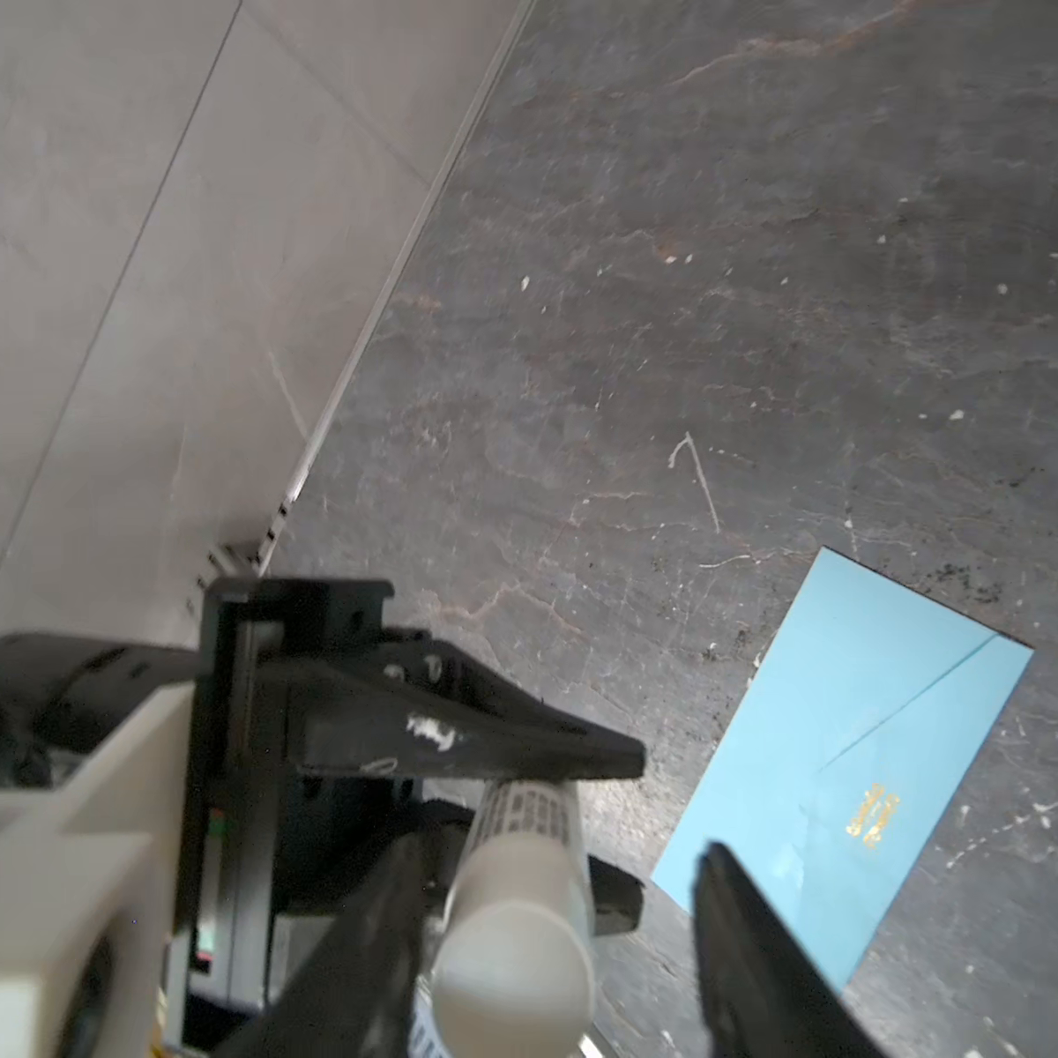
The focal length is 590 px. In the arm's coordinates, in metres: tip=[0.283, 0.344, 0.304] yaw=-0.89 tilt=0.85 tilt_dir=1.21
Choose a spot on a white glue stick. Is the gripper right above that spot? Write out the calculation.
White glue stick: pixel (511, 975)
Where the gripper would land: (553, 867)
Error right in the picture ≈ -0.001 m
Error up in the picture ≈ -0.011 m
Picture right, in the arm's axes = (cos(yaw), sin(yaw)) = (cos(-0.89), sin(-0.89)) = (0.629, -0.777)
Picture up, in the arm's axes = (-sin(yaw), cos(yaw)) = (0.777, 0.629)
Move = error right × picture right + error up × picture up = -0.001 × (0.629, -0.777) + (-0.011) × (0.777, 0.629) = (-0.009, -0.006) m
New position = tip + move = (0.283, 0.344) + (-0.009, -0.006) = (0.274, 0.338) m
Length of the move = √((-0.009)² + (-0.006)²) = 0.011 m
Lined up (within 0.02 m)? 0.011 < 0.02, so yes
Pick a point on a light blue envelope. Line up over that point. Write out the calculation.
Light blue envelope: pixel (882, 685)
Where the gripper would land: (553, 867)
Error right in the picture ≈ 0.044 m
Error up in the picture ≈ 0.025 m
Picture right, in the arm's axes = (cos(yaw), sin(yaw)) = (cos(-0.89), sin(-0.89)) = (0.629, -0.777)
Picture up, in the arm's axes = (-sin(yaw), cos(yaw)) = (0.777, 0.629)
Move = error right × picture right + error up × picture up = 0.044 × (0.629, -0.777) + 0.025 × (0.777, 0.629) = (0.047, -0.018) m
New position = tip + move = (0.283, 0.344) + (0.047, -0.018) = (0.330, 0.326) m
Length of the move = √(0.047² + (-0.018)²) = 0.050 m
Lined up already (within 0.02 m)? 0.050 ≥ 0.02, so no
